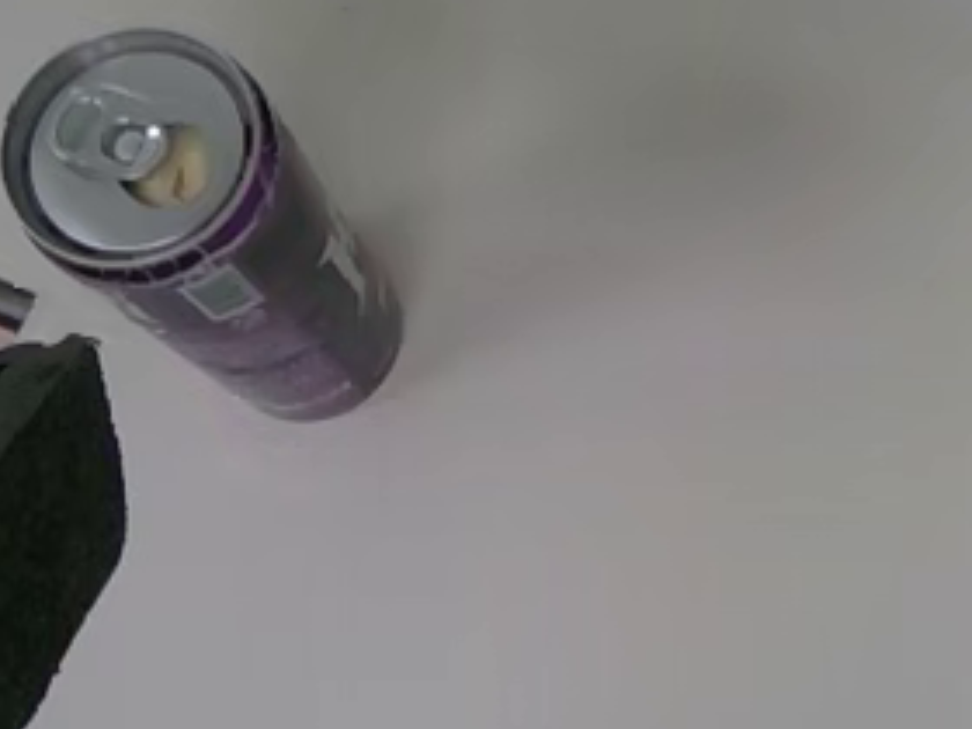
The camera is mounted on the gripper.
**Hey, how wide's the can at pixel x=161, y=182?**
Roughly 5.3 cm

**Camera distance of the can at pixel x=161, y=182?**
Roughly 28.2 cm

